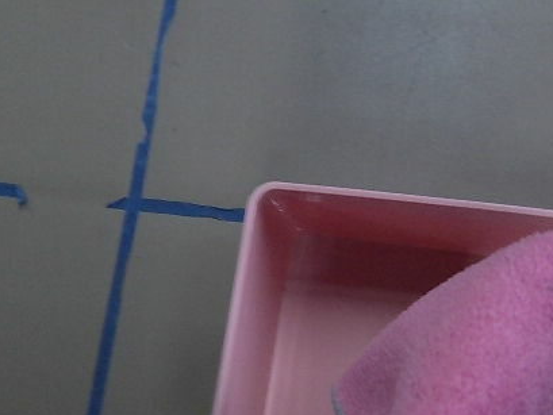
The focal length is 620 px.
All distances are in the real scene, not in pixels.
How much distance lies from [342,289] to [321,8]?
0.683ft

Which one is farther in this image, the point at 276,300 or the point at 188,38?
the point at 188,38

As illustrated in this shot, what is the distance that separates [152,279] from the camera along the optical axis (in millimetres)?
448

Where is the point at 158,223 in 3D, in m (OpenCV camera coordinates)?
(-0.084, 0.012, 0.455)

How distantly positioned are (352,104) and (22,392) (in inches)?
12.22

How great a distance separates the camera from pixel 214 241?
446mm

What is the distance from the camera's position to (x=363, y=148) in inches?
17.43

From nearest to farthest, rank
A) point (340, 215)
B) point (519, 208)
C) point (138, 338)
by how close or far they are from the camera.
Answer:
point (519, 208) → point (340, 215) → point (138, 338)

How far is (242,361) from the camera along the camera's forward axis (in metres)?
0.345

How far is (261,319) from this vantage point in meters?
0.379

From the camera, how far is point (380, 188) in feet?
1.427

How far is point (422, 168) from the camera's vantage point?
433mm

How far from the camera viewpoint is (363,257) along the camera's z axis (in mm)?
424

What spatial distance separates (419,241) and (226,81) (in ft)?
0.604

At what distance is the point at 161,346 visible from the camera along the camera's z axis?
1.436 feet

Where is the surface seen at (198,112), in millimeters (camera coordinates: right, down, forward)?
(-57, -69, 468)

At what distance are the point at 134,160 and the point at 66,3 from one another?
13.8cm

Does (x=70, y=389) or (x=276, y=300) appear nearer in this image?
(x=276, y=300)

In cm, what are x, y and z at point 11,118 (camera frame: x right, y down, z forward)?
(-19.8, -6.6, 49.0)

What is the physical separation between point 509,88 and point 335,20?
0.134 m

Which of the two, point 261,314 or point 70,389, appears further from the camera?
point 70,389

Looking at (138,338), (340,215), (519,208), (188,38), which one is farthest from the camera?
(188,38)

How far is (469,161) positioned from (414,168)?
0.038 meters
